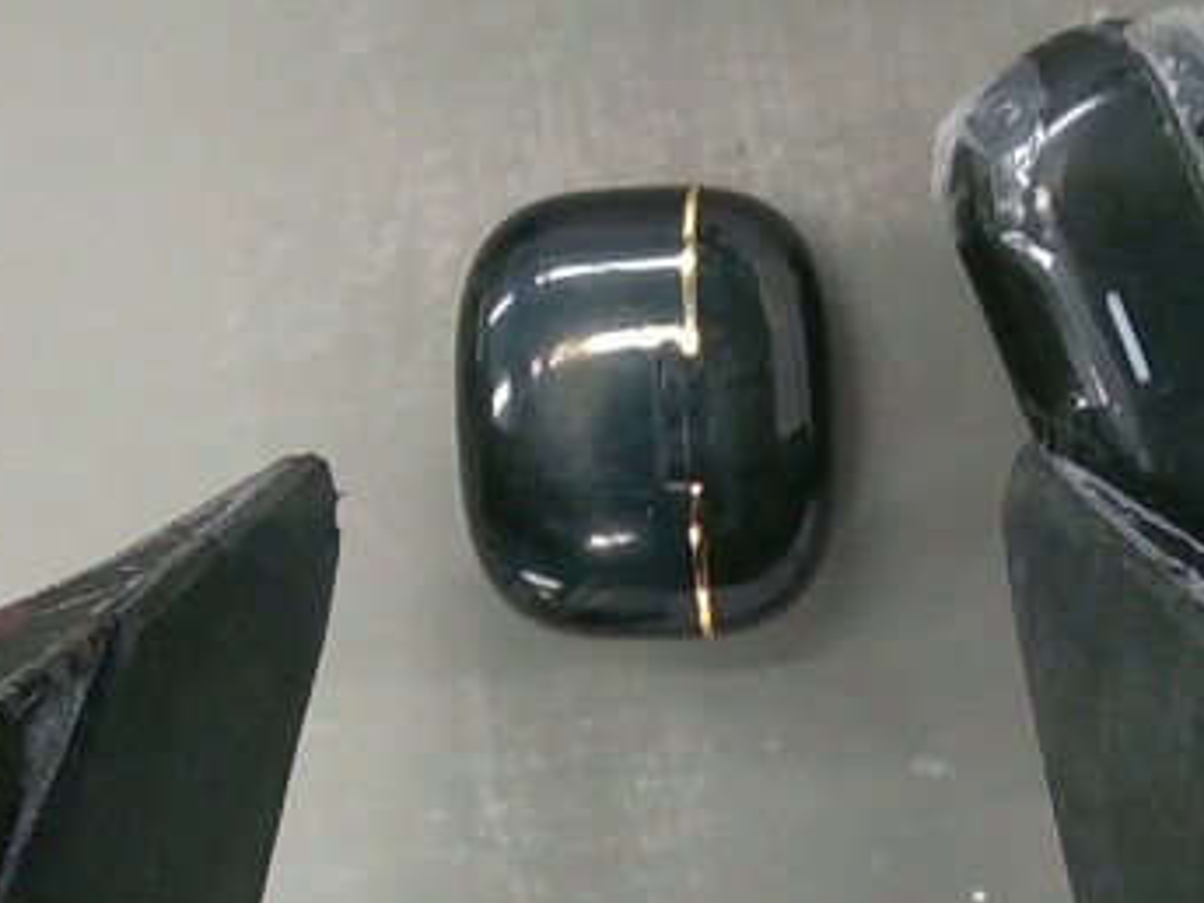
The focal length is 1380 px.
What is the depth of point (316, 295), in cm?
18.2
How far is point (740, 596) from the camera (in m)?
0.16
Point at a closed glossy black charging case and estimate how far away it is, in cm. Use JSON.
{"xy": [642, 414], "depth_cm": 15.4}
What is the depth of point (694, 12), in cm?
17.5
